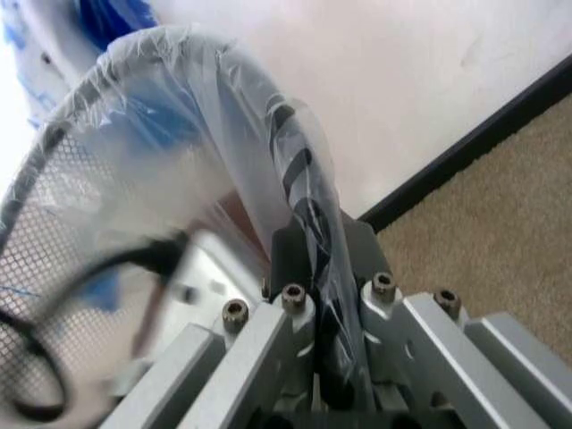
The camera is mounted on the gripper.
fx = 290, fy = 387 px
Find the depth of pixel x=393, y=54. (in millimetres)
381 millimetres.
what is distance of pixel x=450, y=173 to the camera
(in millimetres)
494 millimetres.
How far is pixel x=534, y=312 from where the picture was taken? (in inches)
14.7 inches.
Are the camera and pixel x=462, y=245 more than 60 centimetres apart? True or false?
False.
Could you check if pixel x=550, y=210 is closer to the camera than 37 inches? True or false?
True.
